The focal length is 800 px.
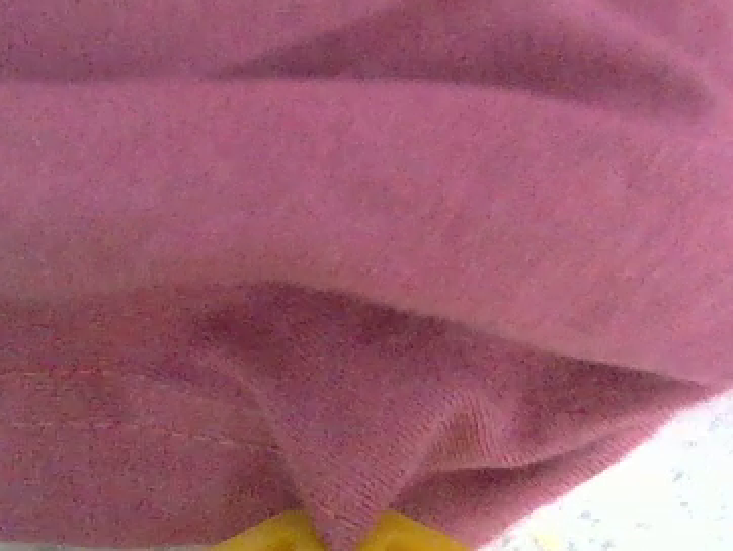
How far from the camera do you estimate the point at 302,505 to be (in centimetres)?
9.5

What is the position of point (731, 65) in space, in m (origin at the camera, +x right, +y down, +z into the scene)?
(0.040, -0.023, 0.088)

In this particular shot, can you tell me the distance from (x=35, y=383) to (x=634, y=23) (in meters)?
0.08

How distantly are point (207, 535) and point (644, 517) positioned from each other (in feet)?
0.19

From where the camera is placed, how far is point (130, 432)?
0.299 ft

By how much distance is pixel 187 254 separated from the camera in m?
0.08

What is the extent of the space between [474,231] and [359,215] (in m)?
0.01

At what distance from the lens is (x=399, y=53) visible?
8.2cm

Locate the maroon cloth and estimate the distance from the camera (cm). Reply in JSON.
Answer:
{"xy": [347, 464], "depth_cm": 8.7}

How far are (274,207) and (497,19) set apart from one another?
3.0 cm

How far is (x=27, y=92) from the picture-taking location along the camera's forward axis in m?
0.08

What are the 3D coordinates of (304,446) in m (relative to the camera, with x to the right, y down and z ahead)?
(-0.007, 0.019, 0.088)

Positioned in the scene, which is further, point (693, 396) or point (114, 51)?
point (693, 396)

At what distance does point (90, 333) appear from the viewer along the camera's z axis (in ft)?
0.29

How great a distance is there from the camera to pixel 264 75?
0.265 feet

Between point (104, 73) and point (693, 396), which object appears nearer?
point (104, 73)

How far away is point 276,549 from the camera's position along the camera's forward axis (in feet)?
0.27
